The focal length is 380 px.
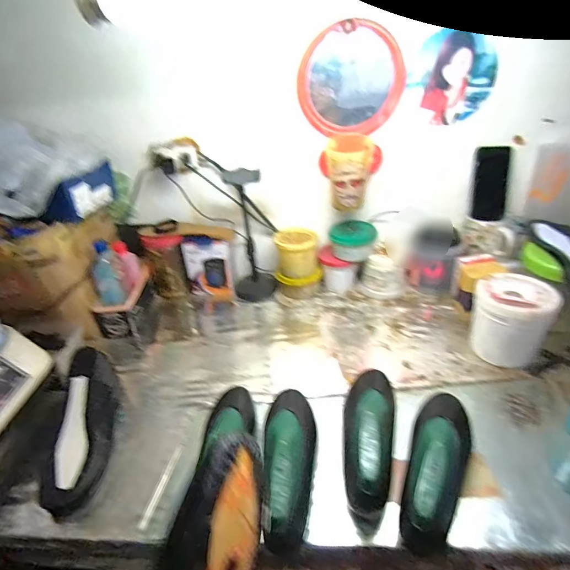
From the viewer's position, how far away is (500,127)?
2.867 feet

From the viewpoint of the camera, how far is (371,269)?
35.80 inches

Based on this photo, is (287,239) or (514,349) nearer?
(514,349)

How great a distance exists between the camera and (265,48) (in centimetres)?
96.4

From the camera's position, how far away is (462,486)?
51.2 centimetres

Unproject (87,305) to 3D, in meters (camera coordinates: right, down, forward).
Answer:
(-0.433, 0.045, 0.832)

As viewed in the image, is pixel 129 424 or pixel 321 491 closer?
pixel 321 491

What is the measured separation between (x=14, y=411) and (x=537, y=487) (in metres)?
0.790

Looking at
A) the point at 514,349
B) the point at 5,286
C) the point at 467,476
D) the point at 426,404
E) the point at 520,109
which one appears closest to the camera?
the point at 467,476

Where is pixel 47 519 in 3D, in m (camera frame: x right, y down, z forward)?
(-0.349, 0.343, 0.556)

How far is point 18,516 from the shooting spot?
56.7 centimetres

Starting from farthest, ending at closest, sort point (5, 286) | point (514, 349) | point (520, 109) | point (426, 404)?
point (520, 109) > point (5, 286) > point (514, 349) > point (426, 404)

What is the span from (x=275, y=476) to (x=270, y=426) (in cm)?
11.0

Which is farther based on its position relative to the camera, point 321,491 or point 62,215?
point 62,215

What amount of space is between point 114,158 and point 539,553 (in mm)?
1051

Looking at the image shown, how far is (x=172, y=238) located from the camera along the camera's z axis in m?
0.931

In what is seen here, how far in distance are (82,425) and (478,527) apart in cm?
57.5

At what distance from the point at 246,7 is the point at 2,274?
2.684 ft

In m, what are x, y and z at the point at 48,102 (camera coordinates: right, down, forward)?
(-0.519, -0.400, 0.830)

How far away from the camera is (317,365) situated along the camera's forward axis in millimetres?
767

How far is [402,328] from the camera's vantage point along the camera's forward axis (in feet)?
2.680

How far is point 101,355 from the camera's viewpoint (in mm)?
661

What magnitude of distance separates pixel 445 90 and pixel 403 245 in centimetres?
33.5
